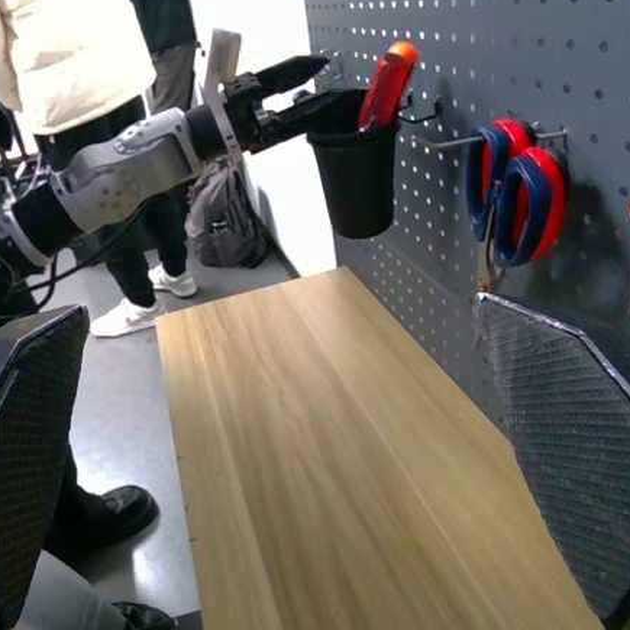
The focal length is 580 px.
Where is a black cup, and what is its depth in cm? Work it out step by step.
Location: (352, 158)
Edge pixels: (317, 161), (392, 166)
Size in pixels = √((392 - 317)² + (166 - 161)²) = 75 px
Physical size ≈ 6.0 cm
Depth = focal length × physical size / size in pixels = 580 × 6.0 / 75 = 46.4 cm
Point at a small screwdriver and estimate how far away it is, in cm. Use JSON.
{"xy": [394, 68], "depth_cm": 40.6}
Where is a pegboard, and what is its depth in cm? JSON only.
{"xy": [552, 29], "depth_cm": 32.5}
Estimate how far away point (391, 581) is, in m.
0.399
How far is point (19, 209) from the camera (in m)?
0.484
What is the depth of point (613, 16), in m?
0.285
